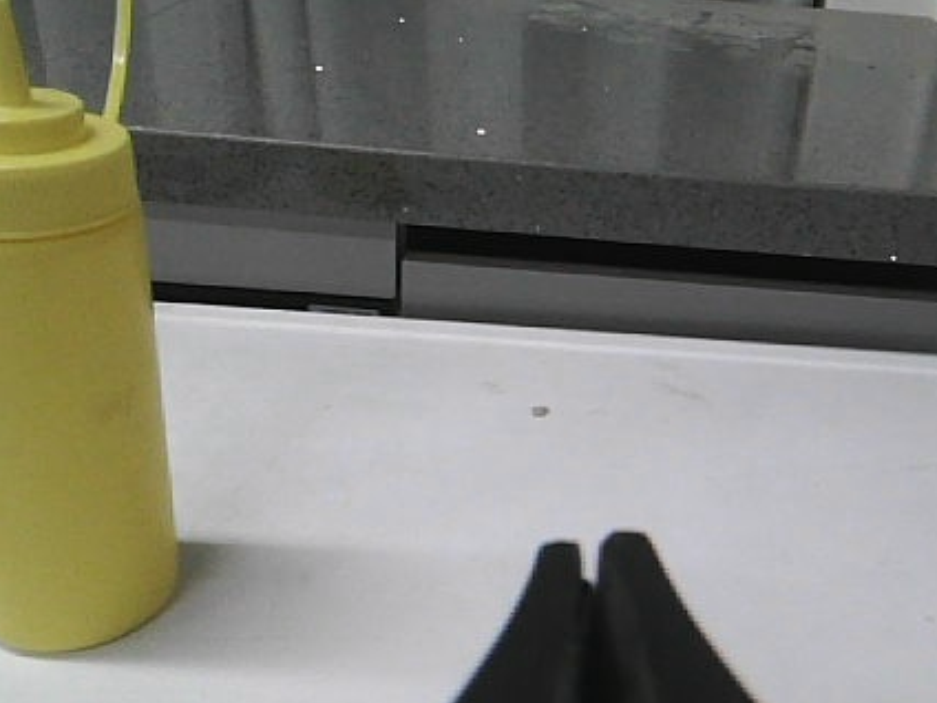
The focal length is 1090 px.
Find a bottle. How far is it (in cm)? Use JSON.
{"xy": [16, 184], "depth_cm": 28.4}
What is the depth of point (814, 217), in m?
0.569
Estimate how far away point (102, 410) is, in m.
0.320
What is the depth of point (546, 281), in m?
0.601
